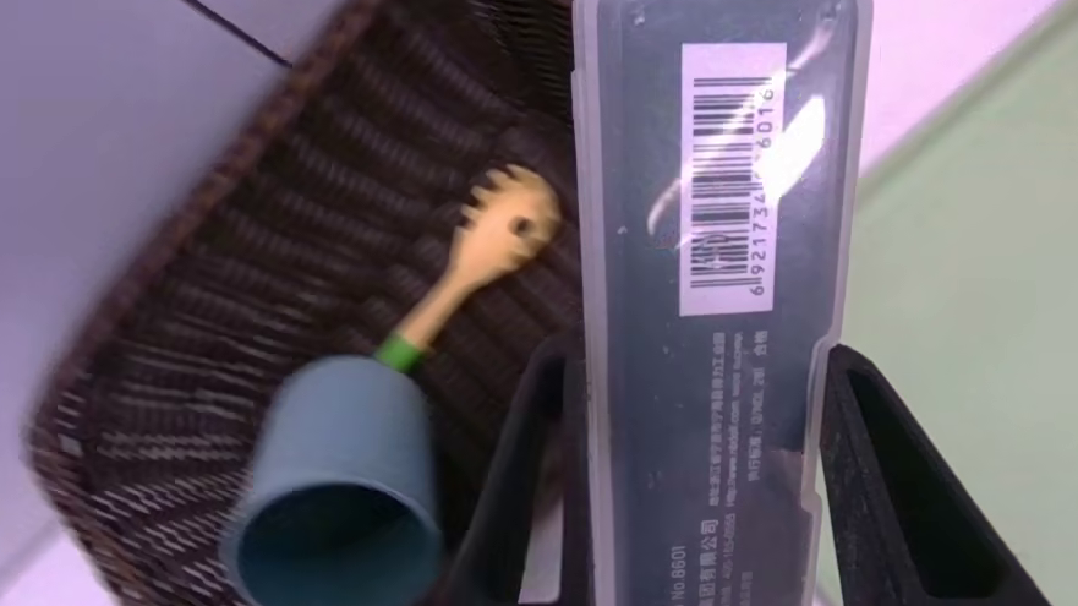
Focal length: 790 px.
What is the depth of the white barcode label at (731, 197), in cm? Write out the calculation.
Actual span ≈ 4.0 cm
Endpoints: (730, 312), (734, 44)
Apparent span = √((734 - 730)² + (312 - 44)²) = 268 px
Depth = focal length × actual span / apparent span = 790 × 4.0 / 268 = 11.8 cm
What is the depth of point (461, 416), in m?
0.382
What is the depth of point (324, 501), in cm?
35.4
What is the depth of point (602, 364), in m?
0.130
